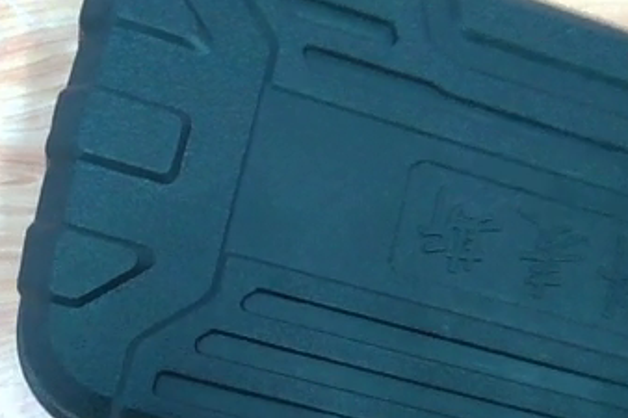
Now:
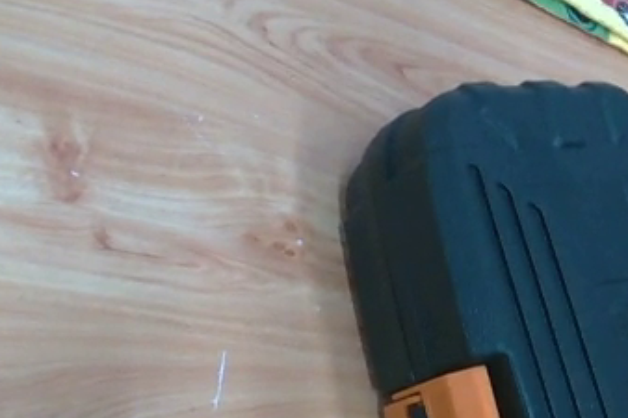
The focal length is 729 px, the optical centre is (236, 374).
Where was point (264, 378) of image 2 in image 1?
hidden
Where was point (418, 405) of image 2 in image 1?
hidden
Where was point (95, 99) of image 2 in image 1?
out of view
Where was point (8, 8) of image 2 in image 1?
out of view
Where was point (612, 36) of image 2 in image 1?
out of view
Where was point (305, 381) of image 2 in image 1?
hidden
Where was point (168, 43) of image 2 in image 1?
out of view
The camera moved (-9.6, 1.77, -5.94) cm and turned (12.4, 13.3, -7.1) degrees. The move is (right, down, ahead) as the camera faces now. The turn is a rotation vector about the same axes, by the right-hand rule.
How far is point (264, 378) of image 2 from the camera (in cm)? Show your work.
Match in image 1: hidden, so can't triangulate
Depth ≈ 27.5 cm
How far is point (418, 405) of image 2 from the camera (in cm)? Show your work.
Match in image 1: hidden, so can't triangulate
Depth ≈ 26.0 cm
